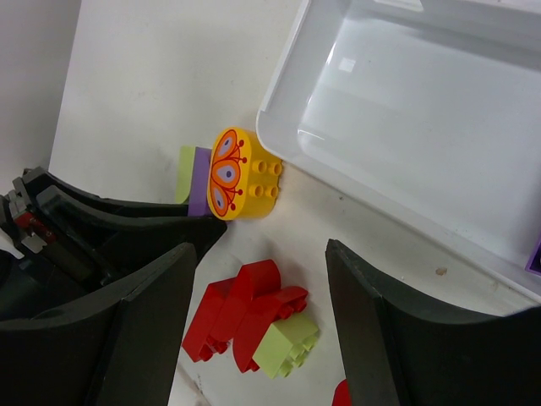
Should someone push the purple block at pixel (198, 205) rightward, as the camera sees it, to bring it within the gripper's reach? Return JSON.
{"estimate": "yes"}

If the arm picks up the purple block at pixel (198, 205) and sets it down on the light green brick at pixel (286, 344), is its sideways motion in the image rightward? Return JSON.
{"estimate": "yes"}

